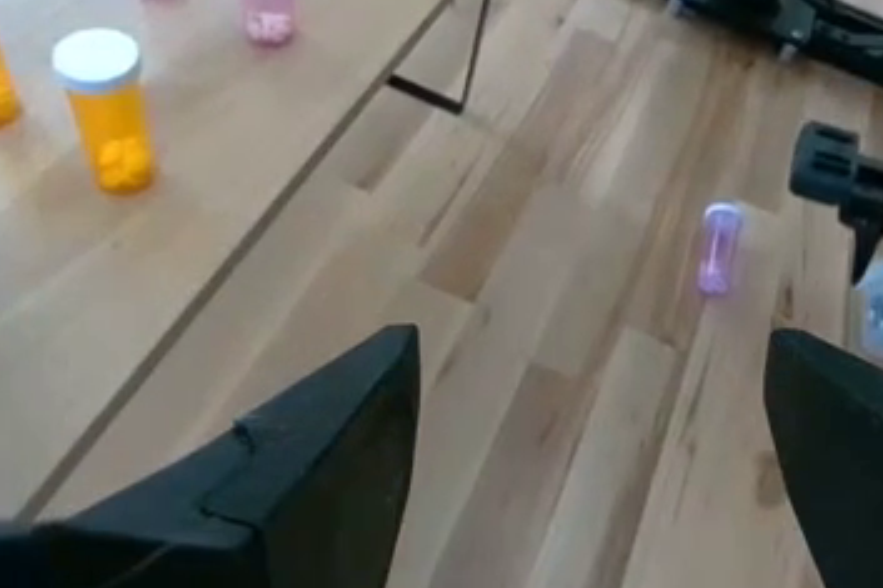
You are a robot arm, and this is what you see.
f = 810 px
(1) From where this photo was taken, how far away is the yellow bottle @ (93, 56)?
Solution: 27.7 cm.
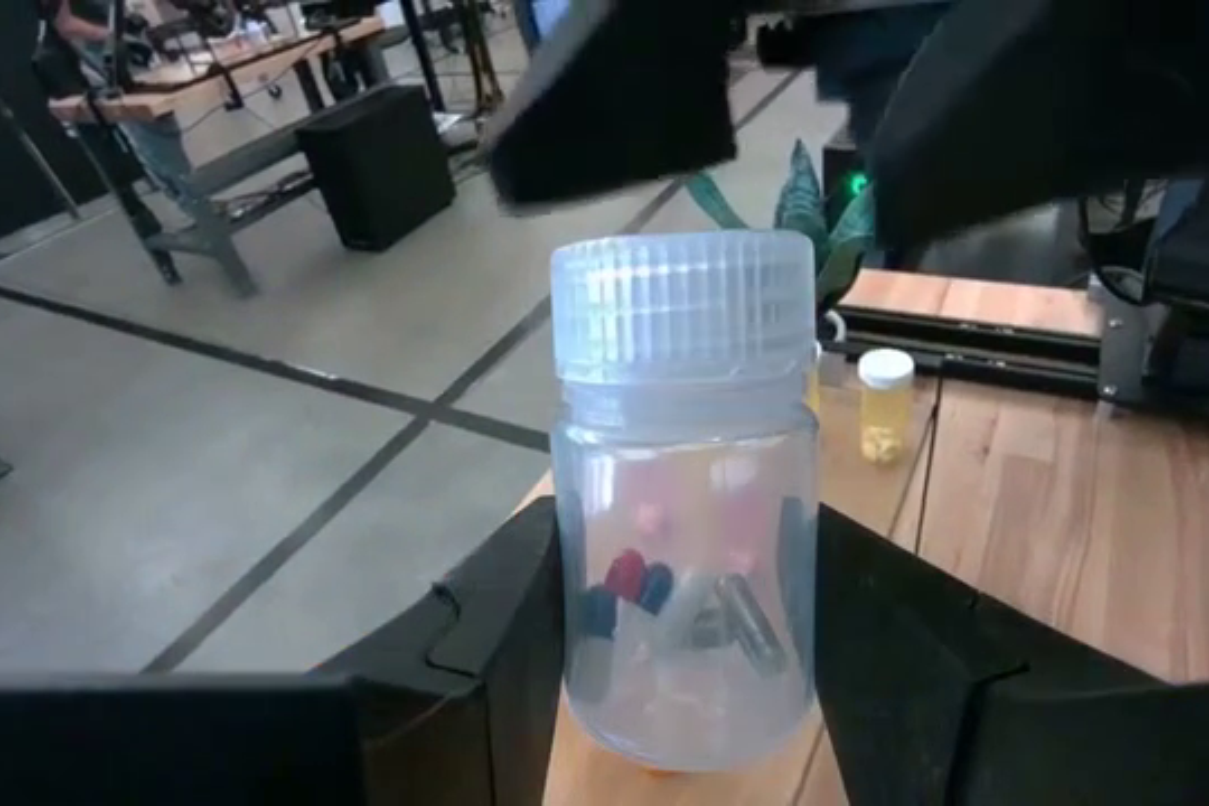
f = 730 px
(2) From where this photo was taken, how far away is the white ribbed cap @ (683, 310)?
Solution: 8.4 cm.
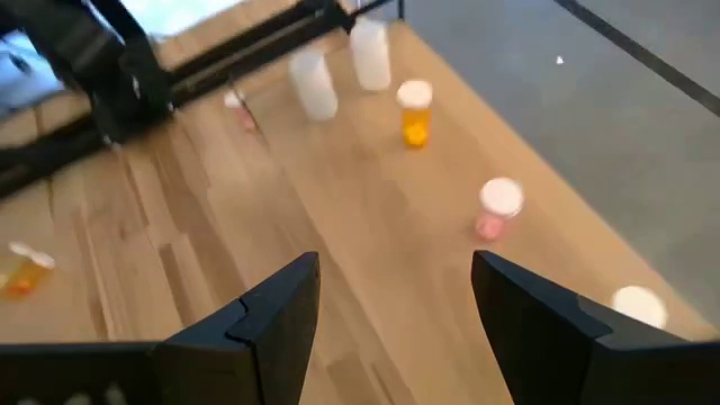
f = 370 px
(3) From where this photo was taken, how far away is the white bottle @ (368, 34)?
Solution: 31.8 cm.
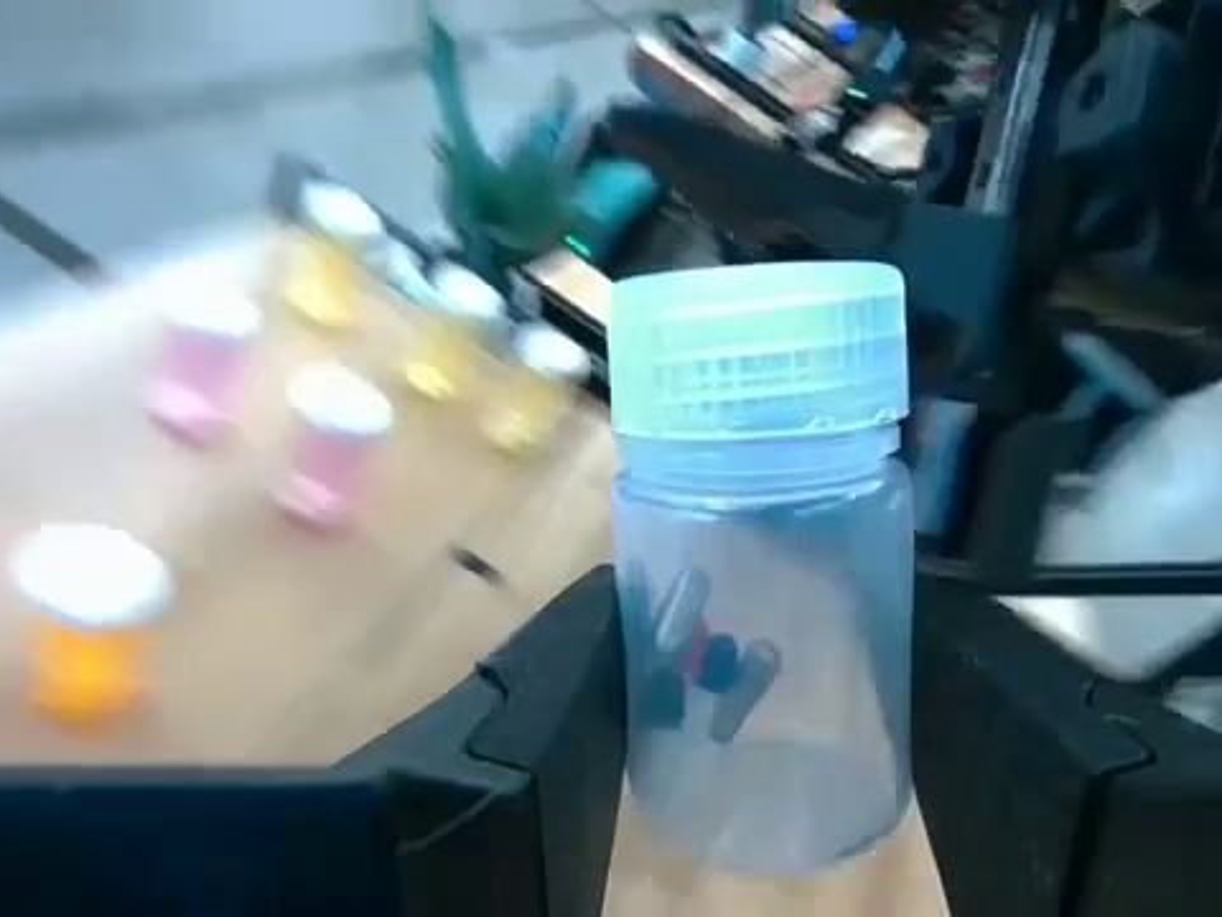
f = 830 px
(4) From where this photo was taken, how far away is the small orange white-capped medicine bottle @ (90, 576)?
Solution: 21.6 cm.
